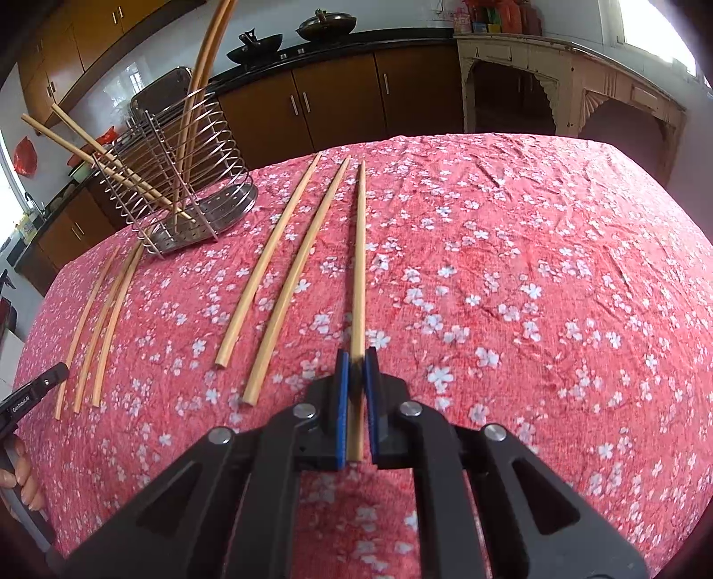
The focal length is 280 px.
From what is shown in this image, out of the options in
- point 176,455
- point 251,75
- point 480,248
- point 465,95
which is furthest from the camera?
point 465,95

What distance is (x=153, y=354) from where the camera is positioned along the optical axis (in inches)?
6.22

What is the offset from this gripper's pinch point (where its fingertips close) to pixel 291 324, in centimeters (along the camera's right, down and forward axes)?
(-3.8, -1.7, 2.5)

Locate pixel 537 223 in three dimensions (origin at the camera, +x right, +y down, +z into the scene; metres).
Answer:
(0.141, -0.052, 0.174)

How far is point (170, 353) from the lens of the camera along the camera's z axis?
0.511ft

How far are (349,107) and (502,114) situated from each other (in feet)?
2.273

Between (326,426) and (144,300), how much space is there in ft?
0.746

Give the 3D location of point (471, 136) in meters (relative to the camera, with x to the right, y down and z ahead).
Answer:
(0.149, -0.198, 0.290)

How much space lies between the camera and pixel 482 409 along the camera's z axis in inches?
4.11

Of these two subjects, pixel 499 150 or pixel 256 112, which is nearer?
pixel 499 150

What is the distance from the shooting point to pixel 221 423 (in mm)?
121

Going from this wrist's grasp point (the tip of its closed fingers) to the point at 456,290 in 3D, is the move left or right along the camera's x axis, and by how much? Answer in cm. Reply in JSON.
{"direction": "right", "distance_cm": 5.6}

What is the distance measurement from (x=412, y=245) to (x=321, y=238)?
0.219 feet

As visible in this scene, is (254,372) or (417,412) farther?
(254,372)

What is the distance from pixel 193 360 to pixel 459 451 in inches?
6.19

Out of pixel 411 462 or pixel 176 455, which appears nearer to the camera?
pixel 411 462

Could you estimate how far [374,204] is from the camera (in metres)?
0.216

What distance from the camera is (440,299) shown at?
0.480ft

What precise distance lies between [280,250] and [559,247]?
20.7 cm

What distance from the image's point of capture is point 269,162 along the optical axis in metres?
1.262

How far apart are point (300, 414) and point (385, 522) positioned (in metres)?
0.064

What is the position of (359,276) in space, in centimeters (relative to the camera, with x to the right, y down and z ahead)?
(0.2, -0.9, 16.4)

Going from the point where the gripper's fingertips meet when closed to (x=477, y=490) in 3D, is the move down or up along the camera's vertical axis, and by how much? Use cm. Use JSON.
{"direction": "down", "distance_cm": 2.0}

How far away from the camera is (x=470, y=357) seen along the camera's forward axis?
0.399 feet

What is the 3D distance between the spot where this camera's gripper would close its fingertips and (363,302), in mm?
38

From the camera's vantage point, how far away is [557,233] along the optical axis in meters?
0.163

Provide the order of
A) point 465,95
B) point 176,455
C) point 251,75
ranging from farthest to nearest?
1. point 465,95
2. point 251,75
3. point 176,455
